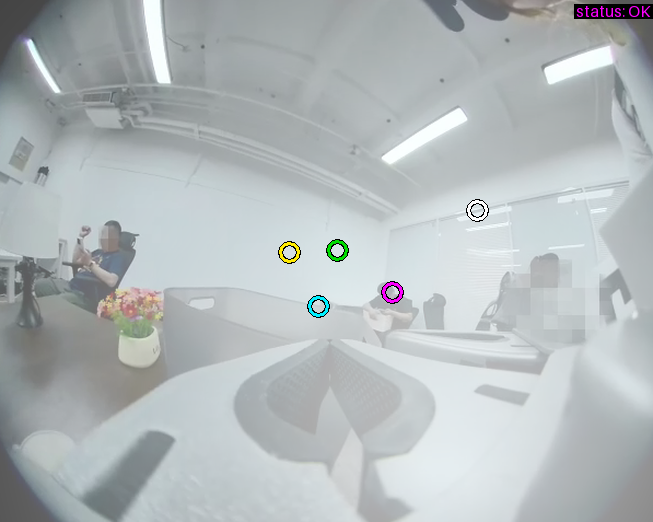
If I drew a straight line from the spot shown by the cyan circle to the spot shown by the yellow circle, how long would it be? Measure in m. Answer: 2.36m
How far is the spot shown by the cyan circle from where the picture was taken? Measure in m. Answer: 0.41m
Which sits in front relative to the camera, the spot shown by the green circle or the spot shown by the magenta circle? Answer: The spot shown by the magenta circle
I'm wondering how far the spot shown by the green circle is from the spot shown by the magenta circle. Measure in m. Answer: 1.31m
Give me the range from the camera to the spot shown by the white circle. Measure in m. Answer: 1.83m
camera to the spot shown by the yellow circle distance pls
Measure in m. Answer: 2.68m
